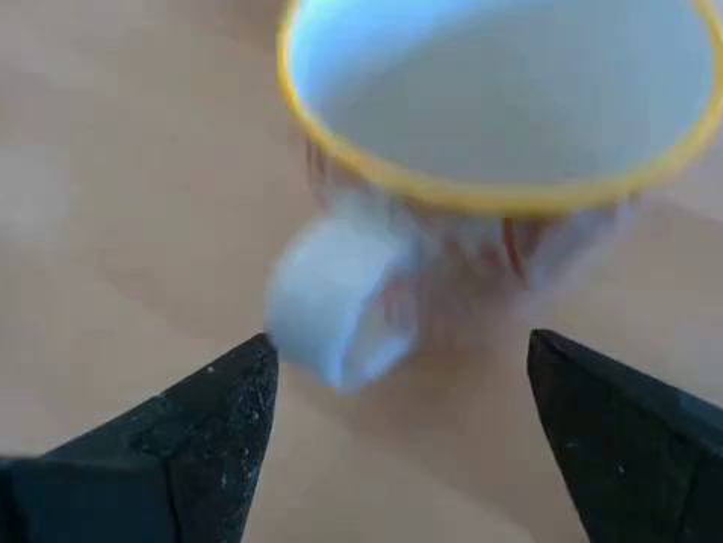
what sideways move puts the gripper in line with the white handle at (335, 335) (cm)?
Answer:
Left: 1.6 cm.
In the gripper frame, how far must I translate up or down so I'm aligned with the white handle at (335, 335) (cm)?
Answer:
Up: 0.9 cm.
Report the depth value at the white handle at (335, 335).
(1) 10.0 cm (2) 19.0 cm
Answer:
1
